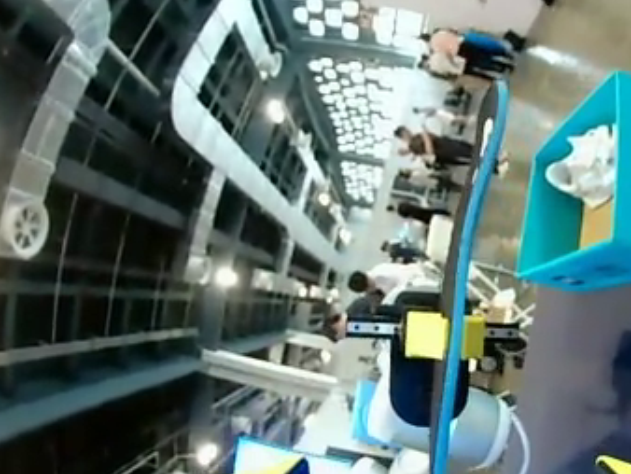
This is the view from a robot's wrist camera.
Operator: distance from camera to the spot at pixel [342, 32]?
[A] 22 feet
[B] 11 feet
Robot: [A] 22 feet
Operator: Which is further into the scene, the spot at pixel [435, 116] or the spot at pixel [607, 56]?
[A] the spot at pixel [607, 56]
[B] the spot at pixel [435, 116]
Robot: [B] the spot at pixel [435, 116]
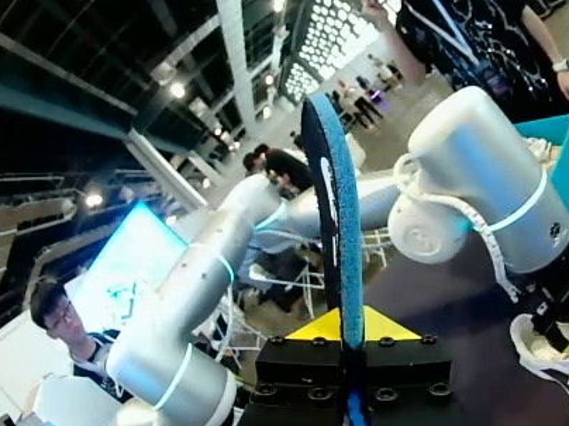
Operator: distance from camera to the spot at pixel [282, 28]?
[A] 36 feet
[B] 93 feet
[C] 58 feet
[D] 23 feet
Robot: [D] 23 feet
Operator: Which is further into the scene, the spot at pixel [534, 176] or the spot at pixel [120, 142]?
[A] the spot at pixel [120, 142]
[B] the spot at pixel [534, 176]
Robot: [A] the spot at pixel [120, 142]
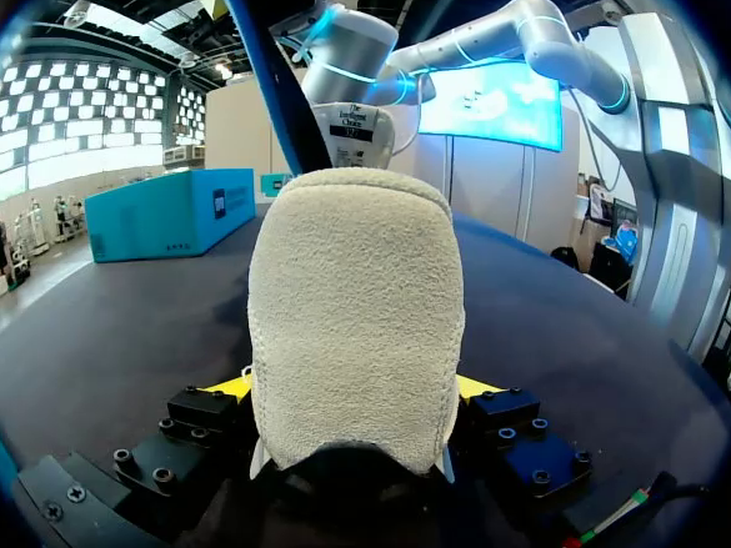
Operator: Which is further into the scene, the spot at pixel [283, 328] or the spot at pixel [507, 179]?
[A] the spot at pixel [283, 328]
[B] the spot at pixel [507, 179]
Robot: [B] the spot at pixel [507, 179]
